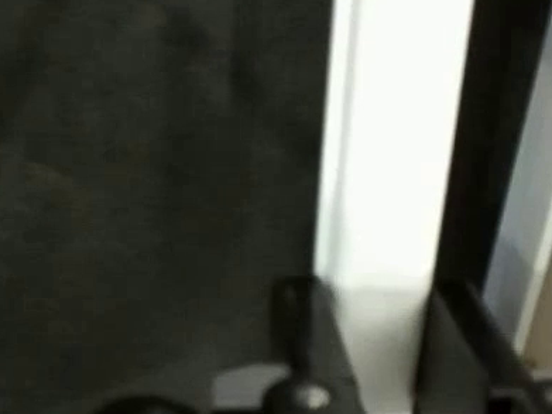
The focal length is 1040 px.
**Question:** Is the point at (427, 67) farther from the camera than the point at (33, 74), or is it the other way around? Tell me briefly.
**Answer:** The point at (33, 74), it's more distant.

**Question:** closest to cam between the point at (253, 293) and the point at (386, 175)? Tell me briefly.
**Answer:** Should be the point at (386, 175).

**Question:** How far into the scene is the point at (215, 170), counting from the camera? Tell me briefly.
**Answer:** 0.207 m, roughly.

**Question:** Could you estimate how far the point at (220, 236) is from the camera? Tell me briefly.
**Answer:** It's 0.214 m away.

